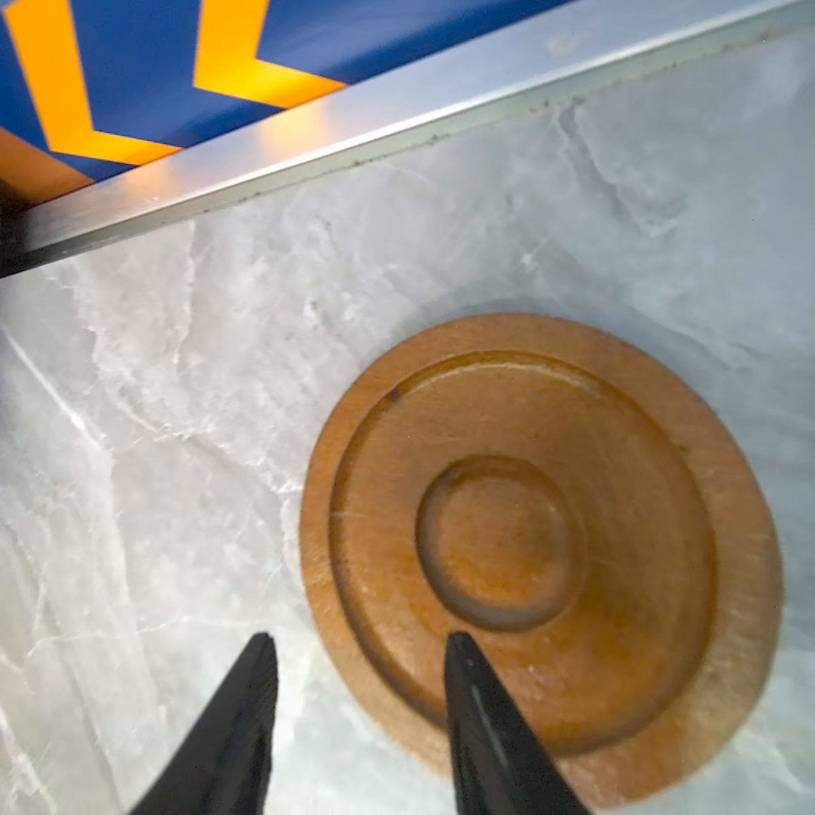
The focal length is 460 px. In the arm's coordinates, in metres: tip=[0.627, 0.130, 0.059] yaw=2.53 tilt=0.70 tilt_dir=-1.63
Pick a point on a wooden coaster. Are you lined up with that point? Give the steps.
Wooden coaster: at (535, 504)
Where the gripper would land if lowered straight down: (403, 606)
Gap right in the picture ≈ 0.034 m
Gap up in the picture ≈ 0.026 m
Picture right, in the arm's axes = (cos(yaw), sin(yaw)) = (cos(2.53), sin(2.53)) = (-0.819, 0.574)
Picture up, in the arm's axes = (-sin(yaw), cos(yaw)) = (-0.574, -0.819)
Move = gap right × picture right + gap up × picture up = 0.034 × (-0.819, 0.574) + 0.026 × (-0.574, -0.819) = (-0.043, -0.002) m
Target = tip + move = (0.627, 0.130) + (-0.043, -0.002) = (0.584, 0.128) m
Length of the move = √((-0.043)² + (-0.002)²) = 0.043 m
Lined up (within 0.02 m)? 0.043 ≥ 0.02, so no
